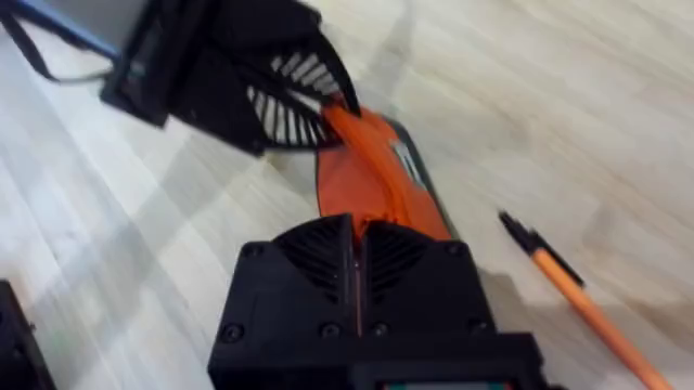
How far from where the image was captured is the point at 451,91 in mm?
318

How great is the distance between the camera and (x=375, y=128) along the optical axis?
258 millimetres

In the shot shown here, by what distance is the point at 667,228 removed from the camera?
246 mm

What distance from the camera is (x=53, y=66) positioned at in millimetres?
508

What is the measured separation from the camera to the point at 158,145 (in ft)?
1.342

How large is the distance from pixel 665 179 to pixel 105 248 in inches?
18.63

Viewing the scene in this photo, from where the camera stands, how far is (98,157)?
1.428ft

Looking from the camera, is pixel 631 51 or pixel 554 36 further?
pixel 554 36

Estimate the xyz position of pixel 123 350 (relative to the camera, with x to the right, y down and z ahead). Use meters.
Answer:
(-0.205, 0.145, 0.356)

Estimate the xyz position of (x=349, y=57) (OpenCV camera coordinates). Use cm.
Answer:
(-0.2, -11.9, 36.0)

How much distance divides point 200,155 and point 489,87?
0.889 feet

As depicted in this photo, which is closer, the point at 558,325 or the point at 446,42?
the point at 558,325

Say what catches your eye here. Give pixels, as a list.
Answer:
- bag (363,172)

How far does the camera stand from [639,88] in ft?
0.897

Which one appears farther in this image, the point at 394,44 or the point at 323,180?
the point at 394,44

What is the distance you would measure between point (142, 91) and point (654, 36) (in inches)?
13.04

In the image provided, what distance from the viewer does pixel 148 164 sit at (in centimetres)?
40.8

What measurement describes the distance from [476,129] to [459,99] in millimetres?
30
